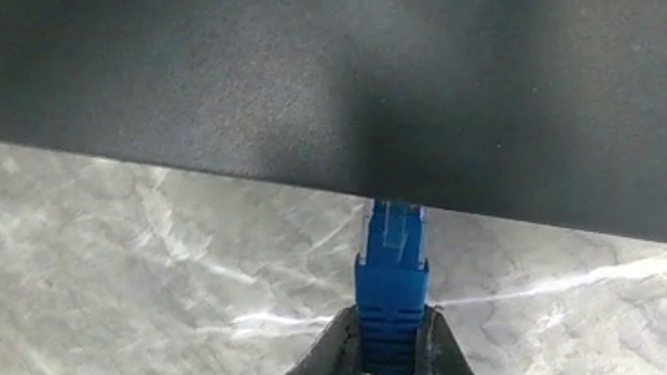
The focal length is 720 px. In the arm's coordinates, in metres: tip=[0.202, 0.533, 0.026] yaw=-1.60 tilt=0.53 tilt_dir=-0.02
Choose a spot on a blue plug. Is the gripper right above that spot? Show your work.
Blue plug: pixel (388, 283)
Where the gripper would land: (391, 313)
Error right in the picture ≈ 0.001 m
Error up in the picture ≈ 0.017 m
Picture right, in the arm's axes = (cos(yaw), sin(yaw)) = (cos(-1.60), sin(-1.60)) = (-0.029, -1.000)
Picture up, in the arm's axes = (-sin(yaw), cos(yaw)) = (1.000, -0.029)
Move = error right · picture right + error up · picture up = 0.001 · (-0.029, -1.000) + 0.017 · (1.000, -0.029) = (0.017, -0.001) m
Goal = tip + move = (0.202, 0.533) + (0.017, -0.001) = (0.219, 0.532) m
Distance to move = √(0.017² + (-0.001)²) = 0.017 m
Lined up (within 0.02 m)? 0.017 < 0.02, so yes
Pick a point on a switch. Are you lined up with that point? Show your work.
Switch: pixel (437, 8)
Where the gripper would land: (391, 313)
Error right in the picture ≈ 0.008 m
Error up in the picture ≈ 0.065 m
Picture right, in the arm's axes = (cos(yaw), sin(yaw)) = (cos(-1.60), sin(-1.60)) = (-0.029, -1.000)
Picture up, in the arm's axes = (-sin(yaw), cos(yaw)) = (1.000, -0.029)
Move = error right · picture right + error up · picture up = 0.008 · (-0.029, -1.000) + 0.065 · (1.000, -0.029) = (0.065, -0.010) m
Goal = tip + move = (0.202, 0.533) + (0.065, -0.010) = (0.267, 0.523) m
Distance to move = √(0.065² + (-0.010)²) = 0.066 m
Lined up (within 0.02 m)? 0.066 ≥ 0.02, so no
